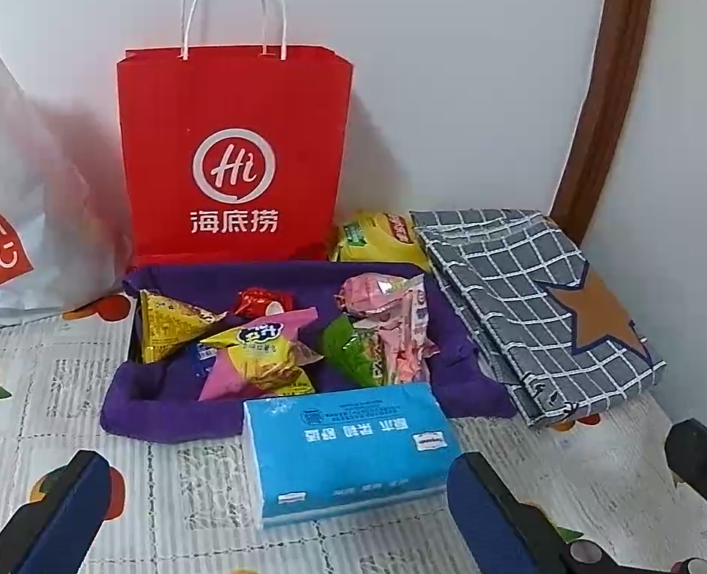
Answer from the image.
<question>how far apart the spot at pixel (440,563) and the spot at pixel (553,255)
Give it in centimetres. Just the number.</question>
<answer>46.5</answer>
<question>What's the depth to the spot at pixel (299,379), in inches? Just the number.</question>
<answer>15.2</answer>
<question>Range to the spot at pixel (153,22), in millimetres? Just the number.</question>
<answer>415</answer>
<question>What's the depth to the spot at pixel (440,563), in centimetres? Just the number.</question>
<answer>29.9</answer>
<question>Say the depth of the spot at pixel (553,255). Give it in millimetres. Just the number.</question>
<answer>621</answer>
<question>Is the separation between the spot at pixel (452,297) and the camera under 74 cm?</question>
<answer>Yes</answer>
